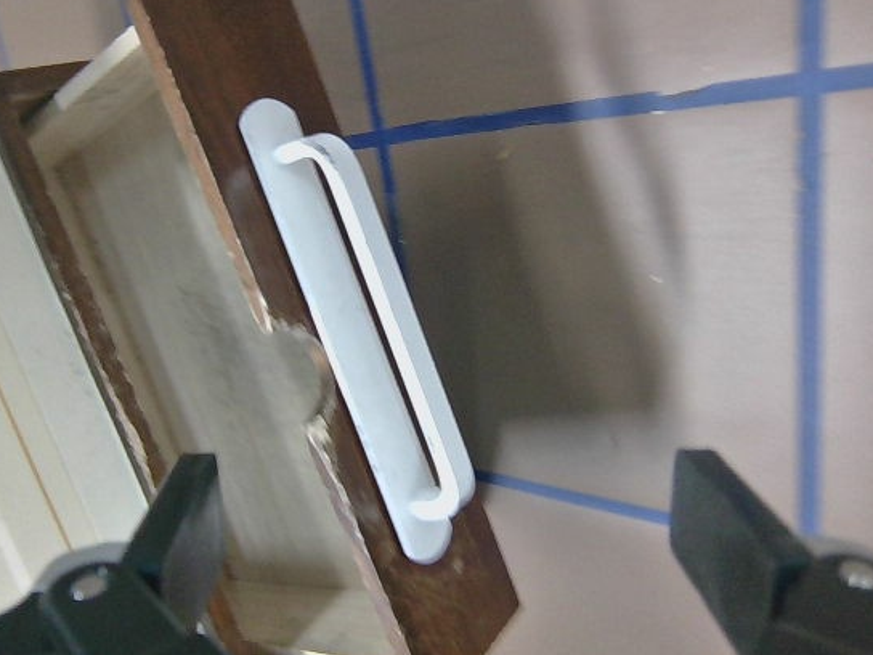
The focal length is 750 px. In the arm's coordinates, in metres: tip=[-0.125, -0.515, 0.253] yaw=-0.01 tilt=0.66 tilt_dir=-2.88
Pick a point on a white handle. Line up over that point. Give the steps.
White handle: pixel (421, 506)
Spot straight below the gripper: (755, 199)
Gap right in the picture ≈ -0.068 m
Gap up in the picture ≈ -0.097 m
Picture right, in the arm's axes = (cos(yaw), sin(yaw)) = (cos(-0.01), sin(-0.01)) = (1.000, -0.010)
Picture up, in the arm's axes = (-sin(yaw), cos(yaw)) = (0.010, 1.000)
Move = gap right × picture right + gap up × picture up = -0.068 × (1.000, -0.010) + (-0.097) × (0.010, 1.000) = (-0.069, -0.096) m
Goal = tip + move = (-0.125, -0.515) + (-0.069, -0.096) = (-0.194, -0.611) m
Length of the move = √((-0.069)² + (-0.096)²) = 0.118 m
Lined up already (within 0.02 m)? 0.118 ≥ 0.02, so no
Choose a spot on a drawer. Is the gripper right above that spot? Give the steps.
Drawer: pixel (125, 154)
Spot straight below the gripper: (755, 199)
Gap right in the picture ≈ -0.256 m
Gap up in the picture ≈ 0.019 m
Picture right, in the arm's axes = (cos(yaw), sin(yaw)) = (cos(-0.01), sin(-0.01)) = (1.000, -0.010)
Picture up, in the arm's axes = (-sin(yaw), cos(yaw)) = (0.010, 1.000)
Move = gap right × picture right + gap up × picture up = -0.256 × (1.000, -0.010) + 0.019 × (0.010, 1.000) = (-0.256, 0.022) m
Goal = tip + move = (-0.125, -0.515) + (-0.256, 0.022) = (-0.381, -0.493) m
Length of the move = √((-0.256)² + 0.022²) = 0.257 m
Lined up (within 0.02 m)? 0.257 ≥ 0.02, so no
